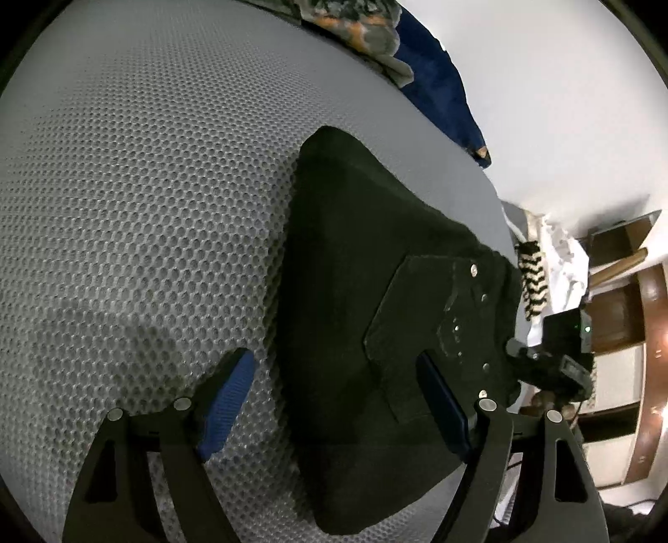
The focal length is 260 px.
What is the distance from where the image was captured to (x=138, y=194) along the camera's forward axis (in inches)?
3.76

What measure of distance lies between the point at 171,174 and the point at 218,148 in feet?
0.116

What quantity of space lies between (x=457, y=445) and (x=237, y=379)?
0.284 ft

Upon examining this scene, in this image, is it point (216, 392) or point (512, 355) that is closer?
point (216, 392)

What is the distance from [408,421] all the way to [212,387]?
0.381 ft

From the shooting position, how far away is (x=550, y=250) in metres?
0.857

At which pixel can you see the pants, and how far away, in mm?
(376, 317), 140 mm

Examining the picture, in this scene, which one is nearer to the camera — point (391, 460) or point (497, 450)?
point (497, 450)

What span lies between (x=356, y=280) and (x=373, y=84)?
321 mm

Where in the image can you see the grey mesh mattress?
(137, 201)

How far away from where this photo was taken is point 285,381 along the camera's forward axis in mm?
120

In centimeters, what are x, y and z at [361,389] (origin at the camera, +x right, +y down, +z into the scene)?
(1.5, 5.7, 12.8)

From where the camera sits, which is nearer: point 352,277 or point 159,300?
point 159,300

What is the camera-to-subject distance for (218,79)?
5.33 inches

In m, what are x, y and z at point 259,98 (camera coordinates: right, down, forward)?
(-0.058, -0.142, 0.157)

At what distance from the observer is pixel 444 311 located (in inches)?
6.74

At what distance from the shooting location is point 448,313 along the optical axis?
6.83 inches

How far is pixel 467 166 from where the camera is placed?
461 mm

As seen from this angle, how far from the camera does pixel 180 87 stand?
11.5 centimetres
